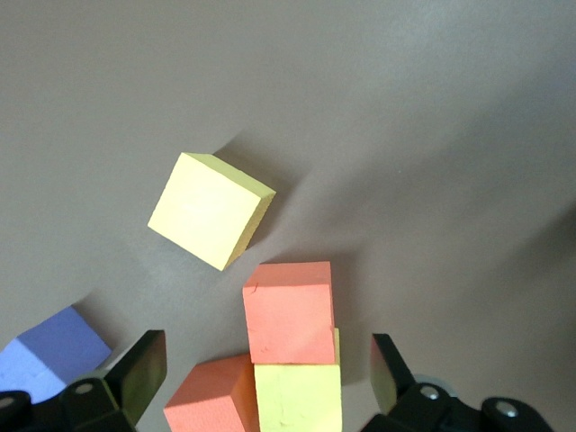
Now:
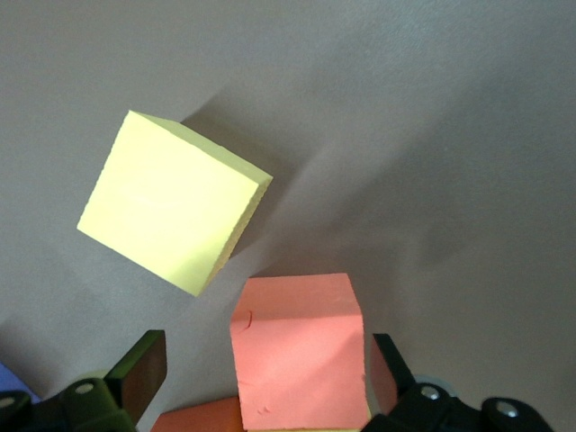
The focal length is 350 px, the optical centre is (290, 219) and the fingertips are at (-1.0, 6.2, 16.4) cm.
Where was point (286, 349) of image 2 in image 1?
[280, 307]
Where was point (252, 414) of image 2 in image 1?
[257, 352]
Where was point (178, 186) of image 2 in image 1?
[211, 200]
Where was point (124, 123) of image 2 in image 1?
[178, 161]
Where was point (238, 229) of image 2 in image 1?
[249, 227]
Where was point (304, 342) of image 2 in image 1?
[292, 302]
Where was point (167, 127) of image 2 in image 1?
[204, 162]
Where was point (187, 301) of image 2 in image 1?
[216, 280]
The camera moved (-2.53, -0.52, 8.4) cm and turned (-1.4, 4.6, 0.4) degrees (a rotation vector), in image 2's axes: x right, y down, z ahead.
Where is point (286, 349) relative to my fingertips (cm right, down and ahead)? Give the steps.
Same point in image 1: (280, 307)
Lens distortion: small
Without the rotation = (280, 307) rotated by (1.4, -4.6, -0.4) degrees = (252, 299)
Disparity in y = 299 − 349 = -50 px
Pixels from centre = 299 − 219 = 80 px
Depth = (focal length × move down − pixels from centre × move ahead) / disparity = (350 × (-0.52) − 80 × 8.4) / (-50) = (-182 − 672) / (-50) = -854 / (-50) = 17.1 cm
Right of the camera = (x − centre x) × depth / focal length = (286 − 290) × 17.1 / 350 = -0.2 cm
Down from the camera = (y − centre y) × depth / focal length = (349 − 219) × 17.1 / 350 = 6.4 cm
Offset = (right, down, depth) − fingertips = (-0.2, 6.4, 17.1) − (-1.0, 6.2, 16.4) = (0.8, 0.2, 0.7) cm
Between the fingers? maybe
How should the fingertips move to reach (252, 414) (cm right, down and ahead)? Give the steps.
Same point in image 1: (257, 352)
Lens distortion: small
Without the rotation = (257, 352) rotated by (1.4, -4.6, -0.4) degrees = (230, 344)
Disparity in y = 344 − 414 = -70 px
Pixels from centre = 344 − 219 = 125 px
Depth = (focal length × move down − pixels from centre × move ahead) / disparity = (350 × (-0.52) − 125 × 8.4) / (-70) = (-182 − 1050) / (-70) = -1232 / (-70) = 17.6 cm
Right of the camera = (x − centre x) × depth / focal length = (252 − 290) × 17.6 / 350 = -1.9 cm
Down from the camera = (y − centre y) × depth / focal length = (414 − 219) × 17.6 / 350 = 9.8 cm
Offset = (right, down, depth) − fingertips = (-1.9, 9.8, 17.6) − (-1.0, 6.2, 16.4) = (-0.9, 3.6, 1.2) cm
Between the fingers? no
